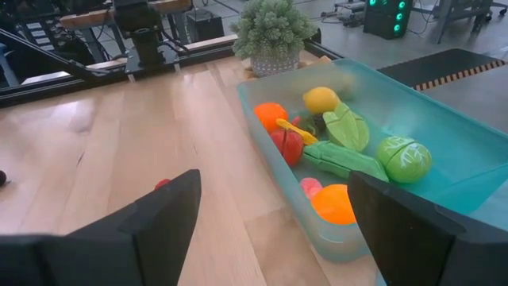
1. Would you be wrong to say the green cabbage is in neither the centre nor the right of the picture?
yes
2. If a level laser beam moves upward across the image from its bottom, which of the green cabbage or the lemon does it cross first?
the green cabbage
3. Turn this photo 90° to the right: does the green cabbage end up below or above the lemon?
below
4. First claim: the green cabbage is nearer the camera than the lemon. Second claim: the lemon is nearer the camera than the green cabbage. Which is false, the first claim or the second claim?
the second claim
